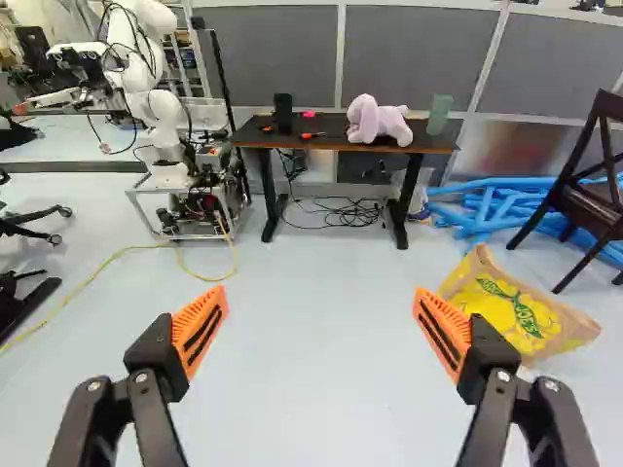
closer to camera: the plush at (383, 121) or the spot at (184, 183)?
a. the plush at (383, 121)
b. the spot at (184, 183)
a. the plush at (383, 121)

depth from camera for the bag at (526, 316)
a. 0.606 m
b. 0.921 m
b. 0.921 m

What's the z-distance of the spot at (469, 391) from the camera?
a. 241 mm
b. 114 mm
b. 114 mm

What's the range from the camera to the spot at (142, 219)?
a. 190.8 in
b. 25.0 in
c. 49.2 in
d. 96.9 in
c. 49.2 in

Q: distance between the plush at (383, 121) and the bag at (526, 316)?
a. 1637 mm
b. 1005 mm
b. 1005 mm

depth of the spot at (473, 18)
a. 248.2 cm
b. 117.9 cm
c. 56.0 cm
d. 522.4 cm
b. 117.9 cm

